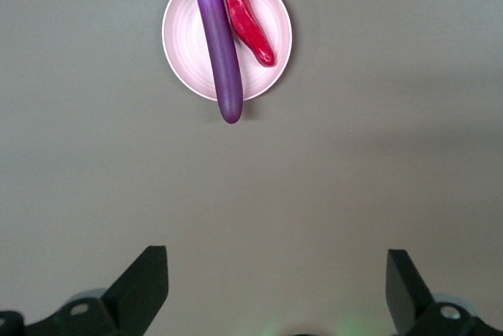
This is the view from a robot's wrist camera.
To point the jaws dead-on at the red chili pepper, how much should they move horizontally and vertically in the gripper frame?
7.3 cm left, 18.8 cm up

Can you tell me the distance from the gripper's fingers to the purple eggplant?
42.7 cm

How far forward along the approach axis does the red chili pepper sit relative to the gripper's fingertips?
38.8 cm

